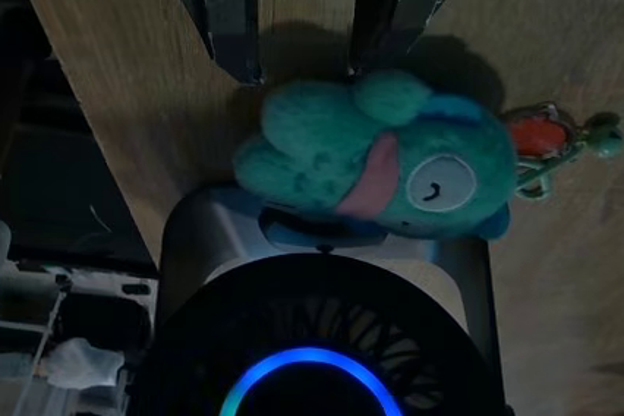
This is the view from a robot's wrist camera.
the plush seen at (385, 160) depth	19.7 cm
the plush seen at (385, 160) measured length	9.2 cm
